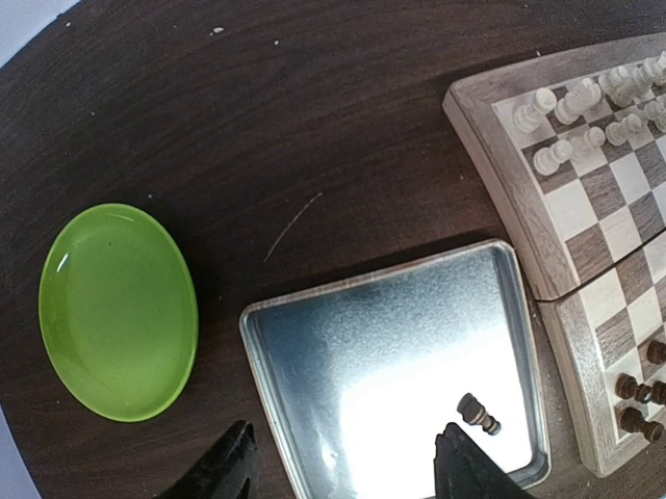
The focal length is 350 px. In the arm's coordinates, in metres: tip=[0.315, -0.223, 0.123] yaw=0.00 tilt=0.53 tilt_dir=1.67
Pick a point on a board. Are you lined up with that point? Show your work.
Board: at (586, 224)
Going straight down, the gripper lands at: (355, 366)
Error right in the image: about 0.140 m
Error up in the image: about 0.084 m
Image right, in the arm's axes = (cos(yaw), sin(yaw)) = (cos(0.00), sin(0.00)) = (1.000, 0.000)
Image up, in the arm's axes = (-sin(yaw), cos(yaw)) = (0.000, 1.000)
Move = error right * image right + error up * image up = 0.140 * (1.000, 0.000) + 0.084 * (0.000, 1.000) = (0.140, 0.084) m
New position = tip + move = (0.315, -0.223) + (0.140, 0.084) = (0.455, -0.139) m
Distance to move = sqrt(0.140^2 + 0.084^2) = 0.163 m
Lined up (within 0.02 m)? 0.163 >= 0.02, so no
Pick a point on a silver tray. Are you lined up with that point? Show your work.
Silver tray: at (366, 361)
Going straight down, the gripper lands at: (355, 366)
Error right in the image: about 0.006 m
Error up in the image: about 0.004 m
Image right, in the arm's axes = (cos(yaw), sin(yaw)) = (cos(0.00), sin(0.00)) = (1.000, 0.000)
Image up, in the arm's axes = (-sin(yaw), cos(yaw)) = (0.000, 1.000)
Move = error right * image right + error up * image up = 0.006 * (1.000, 0.000) + 0.004 * (0.000, 1.000) = (0.006, 0.004) m
New position = tip + move = (0.315, -0.223) + (0.006, 0.004) = (0.321, -0.219) m
Distance to move = sqrt(0.006^2 + 0.004^2) = 0.007 m
Lined up (within 0.02 m)? 0.007 < 0.02, so yes
